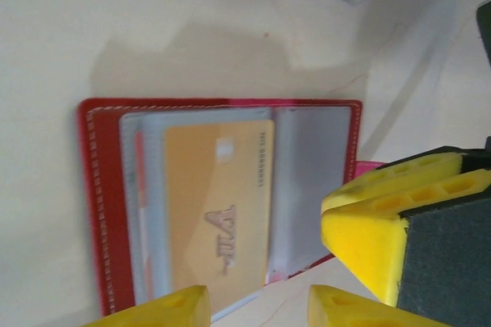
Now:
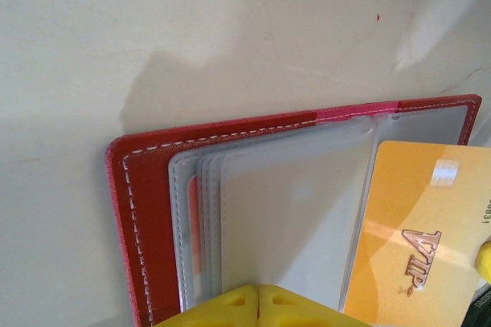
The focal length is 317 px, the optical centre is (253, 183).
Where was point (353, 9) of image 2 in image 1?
[245, 28]
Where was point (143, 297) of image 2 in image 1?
[101, 227]
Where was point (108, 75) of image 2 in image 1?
[72, 65]
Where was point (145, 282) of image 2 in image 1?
[102, 216]
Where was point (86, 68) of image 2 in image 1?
[58, 60]
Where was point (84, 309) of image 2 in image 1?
[56, 237]
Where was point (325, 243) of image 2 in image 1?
[244, 199]
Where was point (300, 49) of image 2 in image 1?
[209, 54]
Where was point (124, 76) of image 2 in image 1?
[84, 66]
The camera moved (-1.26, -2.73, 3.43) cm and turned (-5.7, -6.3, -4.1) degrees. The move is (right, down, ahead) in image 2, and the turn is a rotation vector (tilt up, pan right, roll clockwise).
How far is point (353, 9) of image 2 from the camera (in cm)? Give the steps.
In image 1: (245, 28)
Lens distortion: small
With the camera's turn undone = (245, 28) rotated by (5.7, 6.3, 4.1) degrees = (293, -13)
Shift in x = 293 − 353 = -60 px
Pixels from centre = 293 − 253 = 40 px
Depth = (focal length × move right − pixels from centre × move ahead) ÷ shift = (317 × (-1.26) − 40 × 3.43) ÷ (-60) = (-399.42 − 137.2) ÷ (-60) = -536.62 ÷ (-60) = 8.9 cm
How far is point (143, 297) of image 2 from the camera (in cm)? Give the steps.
In image 1: (101, 227)
Lens distortion: small
With the camera's turn undone = (101, 227) rotated by (5.7, 6.3, 4.1) degrees = (141, 185)
Shift in y = 185 − 297 = -112 px
Pixels from centre = 185 − 183 = 2 px
Depth = (focal length × move down − pixels from centre × move ahead) ÷ shift = (317 × (-2.73) − 2 × 3.43) ÷ (-112) = (-865.41 − 6.86) ÷ (-112) = -872.27 ÷ (-112) = 7.8 cm
